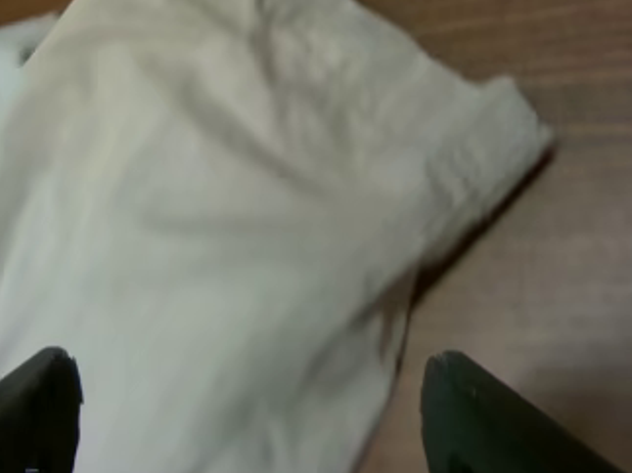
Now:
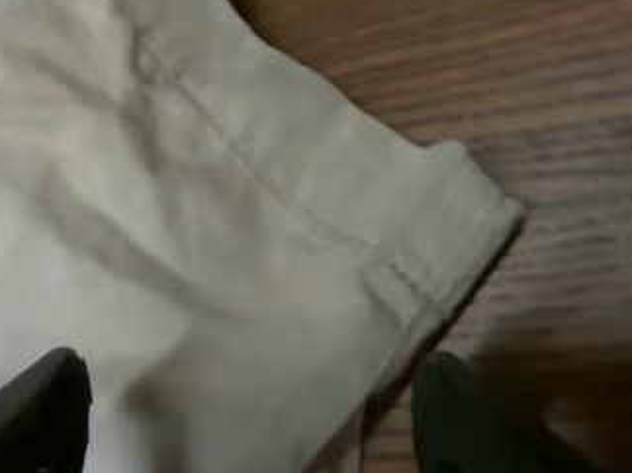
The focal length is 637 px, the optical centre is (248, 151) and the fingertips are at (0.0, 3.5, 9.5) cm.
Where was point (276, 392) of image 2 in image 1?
[351, 244]
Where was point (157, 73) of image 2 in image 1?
[276, 14]
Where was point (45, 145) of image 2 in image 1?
[189, 56]
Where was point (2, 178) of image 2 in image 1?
[154, 77]
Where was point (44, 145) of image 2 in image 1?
[187, 56]
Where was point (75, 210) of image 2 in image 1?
[208, 105]
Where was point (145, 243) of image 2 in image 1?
[260, 134]
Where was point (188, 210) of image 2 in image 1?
[294, 115]
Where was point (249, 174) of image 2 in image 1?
[341, 98]
